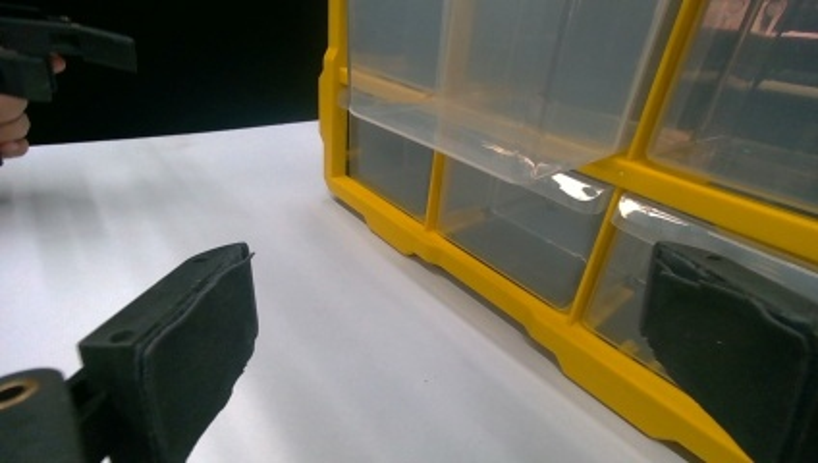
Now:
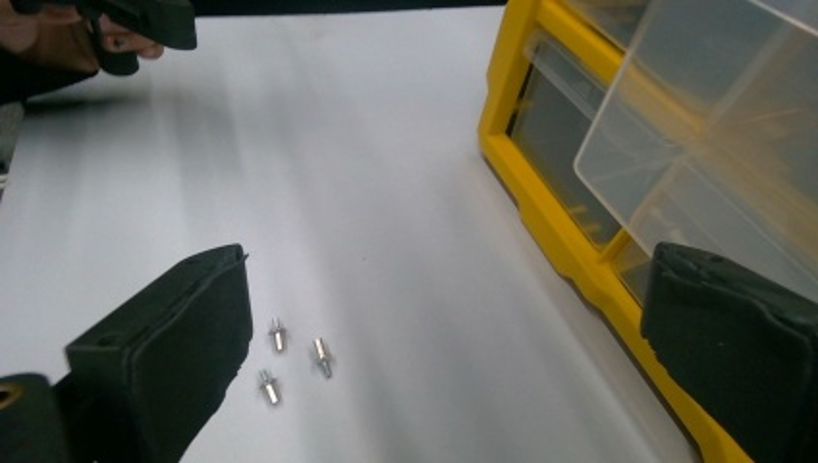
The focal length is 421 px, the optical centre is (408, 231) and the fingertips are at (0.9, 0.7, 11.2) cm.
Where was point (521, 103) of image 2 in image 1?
[351, 149]
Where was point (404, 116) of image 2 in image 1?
[264, 185]
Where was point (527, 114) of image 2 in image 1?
[359, 159]
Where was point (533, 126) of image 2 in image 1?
[365, 166]
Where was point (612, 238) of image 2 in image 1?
[430, 210]
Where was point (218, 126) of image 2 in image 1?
[86, 211]
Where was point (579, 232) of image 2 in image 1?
[408, 216]
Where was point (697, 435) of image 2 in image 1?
[523, 319]
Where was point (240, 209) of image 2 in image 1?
[110, 264]
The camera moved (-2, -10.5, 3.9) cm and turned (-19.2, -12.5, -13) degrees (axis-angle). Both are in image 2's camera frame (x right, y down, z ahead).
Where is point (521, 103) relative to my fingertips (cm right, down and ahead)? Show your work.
In image 1: (351, 149)
Lens distortion: small
Corrected for the turn = (351, 149) rotated by (19.2, 12.5, 13) degrees = (482, -15)
Shift in y = -15 - 103 = -118 px
Pixels from centre = -15 - 231 = -246 px
Depth = (focal length · move down - pixels from centre · move ahead) / shift = (421 · (-10.5) - (-246) · 3.9) / (-118) = (-4420.5 - (-959.4)) / (-118) = -3461.1 / (-118) = 29.3 cm
Right of the camera = (x - centre x) · depth / focal length = (521 - 408) · 29.3 / 421 = 7.9 cm
Down from the camera = (y - centre y) · depth / focal length = (103 - 231) · 29.3 / 421 = -8.9 cm
From the fingertips = (right, down, depth) - fingertips = (7.9, -8.9, 29.3) - (0.9, 0.7, 11.2) = (7.0, -9.6, 18.1) cm
Between the fingers? no
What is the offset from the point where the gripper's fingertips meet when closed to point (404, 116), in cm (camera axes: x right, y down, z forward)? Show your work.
In image 1: (264, 185)
Lens distortion: small
Corrected for the turn = (264, 185) rotated by (19.2, 12.5, 13) degrees = (382, 14)
Shift in y = 14 - 116 = -102 px
Pixels from centre = 14 - 231 = -217 px
Depth = (focal length · move down - pixels from centre · move ahead) / shift = (421 · (-10.5) - (-217) · 3.9) / (-102) = (-4420.5 - (-846.3)) / (-102) = -3574.2 / (-102) = 35.0 cm
Right of the camera = (x - centre x) · depth / focal length = (404 - 408) · 35.0 / 421 = -0.3 cm
Down from the camera = (y - centre y) · depth / focal length = (116 - 231) · 35.0 / 421 = -9.6 cm
From the fingertips = (right, down, depth) - fingertips = (-0.3, -9.6, 35.0) - (0.9, 0.7, 11.2) = (-1.2, -10.3, 23.8) cm
Between the fingers? no
